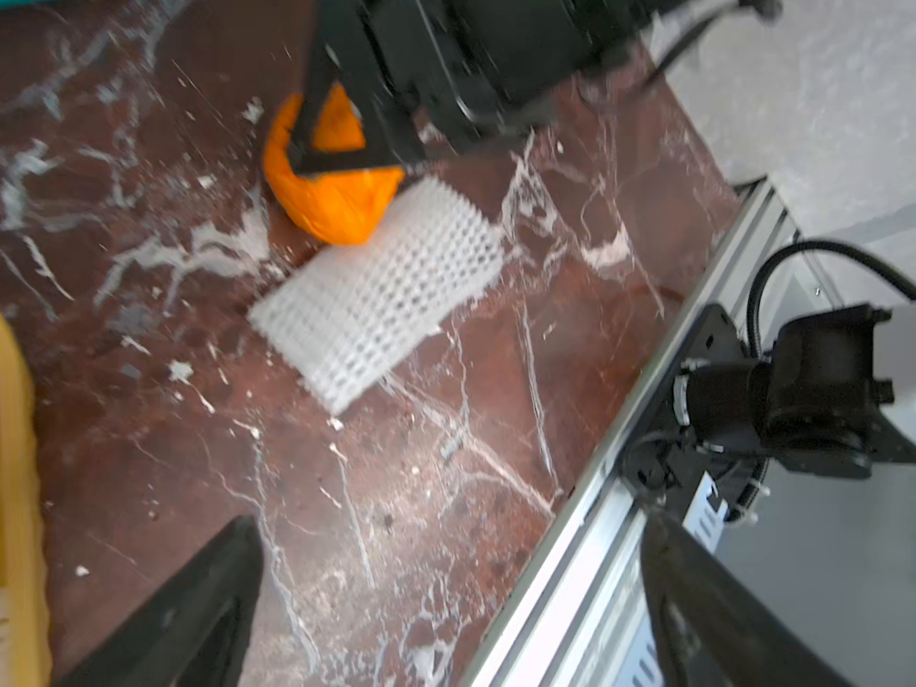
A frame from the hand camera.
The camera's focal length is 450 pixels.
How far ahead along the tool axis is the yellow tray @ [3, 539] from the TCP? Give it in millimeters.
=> Approximately 27 mm
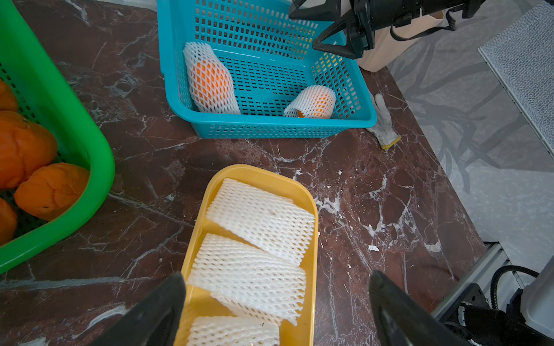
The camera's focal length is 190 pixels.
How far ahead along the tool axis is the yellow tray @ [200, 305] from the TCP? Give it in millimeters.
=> Approximately 86 mm
